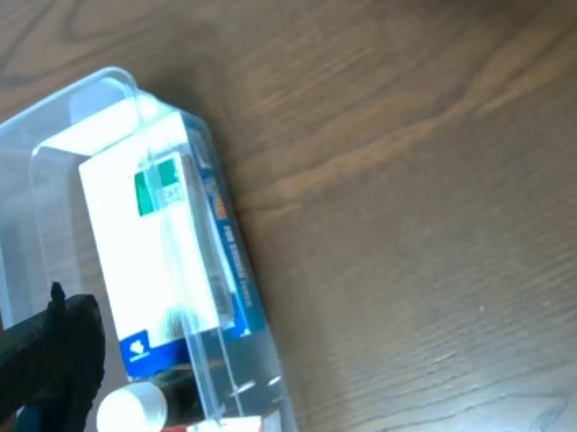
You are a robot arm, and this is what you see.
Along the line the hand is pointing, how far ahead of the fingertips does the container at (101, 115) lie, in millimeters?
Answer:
274 mm.
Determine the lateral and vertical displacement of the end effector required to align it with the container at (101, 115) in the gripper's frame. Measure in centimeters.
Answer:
18.6 cm left and 6.3 cm down.
